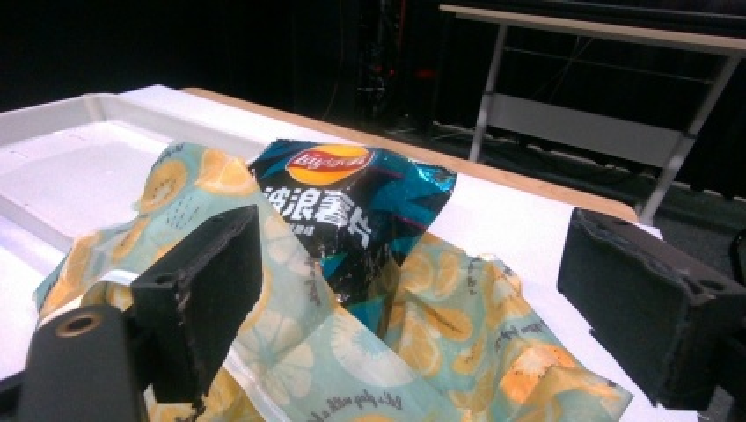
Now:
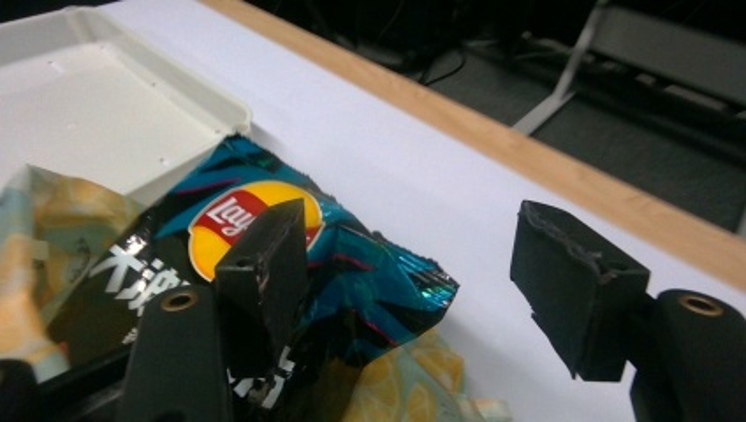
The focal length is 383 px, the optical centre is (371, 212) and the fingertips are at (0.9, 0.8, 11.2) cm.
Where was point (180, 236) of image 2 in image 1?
[279, 173]
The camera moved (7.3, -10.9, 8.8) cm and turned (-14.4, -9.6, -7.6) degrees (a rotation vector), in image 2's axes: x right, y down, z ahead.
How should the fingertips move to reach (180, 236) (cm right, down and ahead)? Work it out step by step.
Same point in image 1: (279, 173)
Lens distortion: small
Corrected for the turn = (279, 173) rotated by (14.4, 9.6, 7.6) degrees = (354, 65)
Shift in x = 354 - 180 = 174 px
Pixels from centre = 354 - 371 = -17 px
Depth = (focal length · move right - pixels from centre · move ahead) / shift = (383 · 7.3 - (-17) · 8.8) / 174 = (2795.9 - (-149.6)) / 174 = 2945.5 / 174 = 16.9 cm
Right of the camera = (x - centre x) · depth / focal length = (180 - 371) · 16.9 / 383 = -8.4 cm
Down from the camera = (y - centre y) · depth / focal length = (236 - 212) · 16.9 / 383 = 1.1 cm
From the fingertips = (right, down, depth) - fingertips = (-8.4, 1.1, 16.9) - (0.9, 0.8, 11.2) = (-9.3, 0.3, 5.7) cm
Between the fingers? no
